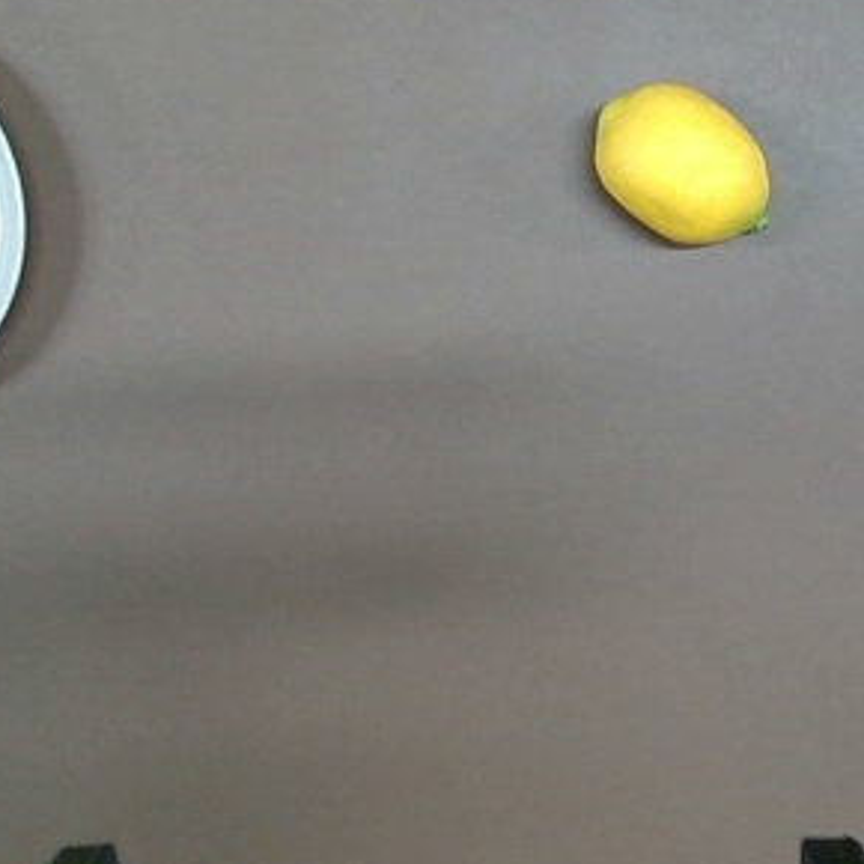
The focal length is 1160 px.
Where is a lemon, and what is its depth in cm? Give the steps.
Location: (674, 156)
Opposite edges: (597, 163), (767, 163)
Apparent span = 767 − 597 = 170 px
Physical span ≈ 7.6 cm
Depth = focal length × physical span / apparent span = 1160 × 7.6 / 170 = 51.9 cm
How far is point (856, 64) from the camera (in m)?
0.552
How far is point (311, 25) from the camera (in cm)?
55.9
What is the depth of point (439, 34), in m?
0.558
